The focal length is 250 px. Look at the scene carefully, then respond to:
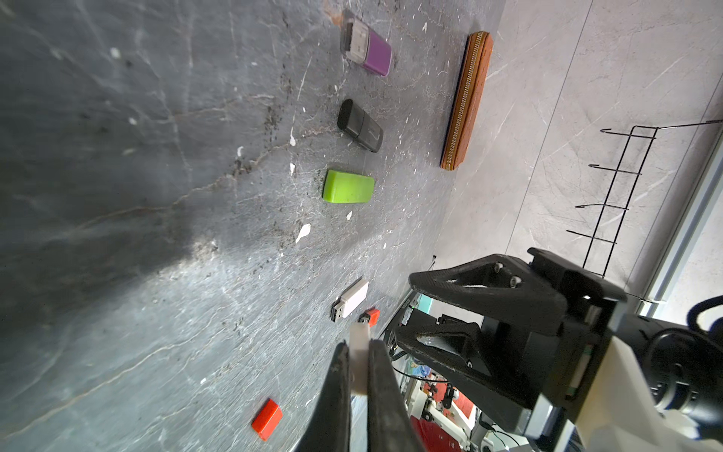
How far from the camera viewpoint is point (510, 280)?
16.1 cm

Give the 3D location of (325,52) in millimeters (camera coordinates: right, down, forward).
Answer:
(-17, -73, 121)

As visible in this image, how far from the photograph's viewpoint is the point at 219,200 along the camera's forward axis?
0.310ft

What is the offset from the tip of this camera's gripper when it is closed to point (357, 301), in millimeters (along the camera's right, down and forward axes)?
(-3, 27, 150)

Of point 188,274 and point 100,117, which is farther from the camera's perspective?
point 188,274

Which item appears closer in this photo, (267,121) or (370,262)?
(267,121)

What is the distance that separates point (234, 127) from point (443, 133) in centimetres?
36.7

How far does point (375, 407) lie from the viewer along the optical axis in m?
0.067

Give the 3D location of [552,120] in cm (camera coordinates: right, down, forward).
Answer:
(48.3, -22.3, 63.2)

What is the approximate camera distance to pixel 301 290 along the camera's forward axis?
0.161 meters

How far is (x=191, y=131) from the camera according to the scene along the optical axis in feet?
0.261

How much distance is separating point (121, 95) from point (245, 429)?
0.170 metres

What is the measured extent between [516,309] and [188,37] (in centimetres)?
17.8

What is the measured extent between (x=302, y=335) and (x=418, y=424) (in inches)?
58.85

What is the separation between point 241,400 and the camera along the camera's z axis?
14.0 cm

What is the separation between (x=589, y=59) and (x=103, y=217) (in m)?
0.869

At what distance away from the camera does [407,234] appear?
0.381 m

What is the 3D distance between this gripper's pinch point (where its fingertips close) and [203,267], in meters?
0.068

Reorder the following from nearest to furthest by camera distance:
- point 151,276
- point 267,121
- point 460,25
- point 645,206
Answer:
1. point 151,276
2. point 267,121
3. point 460,25
4. point 645,206

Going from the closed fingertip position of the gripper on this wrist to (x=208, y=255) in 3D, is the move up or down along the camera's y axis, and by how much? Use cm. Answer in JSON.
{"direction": "up", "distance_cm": 3.7}

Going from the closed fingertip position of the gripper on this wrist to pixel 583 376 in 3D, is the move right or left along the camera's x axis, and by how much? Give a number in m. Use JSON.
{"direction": "right", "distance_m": 0.120}

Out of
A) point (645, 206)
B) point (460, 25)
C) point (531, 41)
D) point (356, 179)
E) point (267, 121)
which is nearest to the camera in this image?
point (267, 121)

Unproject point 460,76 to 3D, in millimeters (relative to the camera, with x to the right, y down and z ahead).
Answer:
(155, -201, 391)

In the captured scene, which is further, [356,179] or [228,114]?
[356,179]

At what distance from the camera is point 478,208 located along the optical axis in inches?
28.81

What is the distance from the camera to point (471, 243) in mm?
751

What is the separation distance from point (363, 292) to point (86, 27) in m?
0.239
